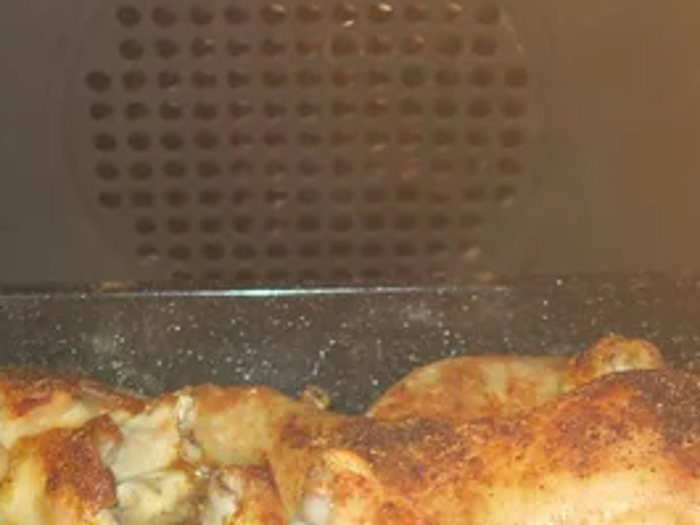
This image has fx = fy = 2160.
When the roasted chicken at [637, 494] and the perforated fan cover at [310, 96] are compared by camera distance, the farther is the perforated fan cover.
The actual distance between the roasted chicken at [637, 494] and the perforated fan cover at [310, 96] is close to 0.190 m.
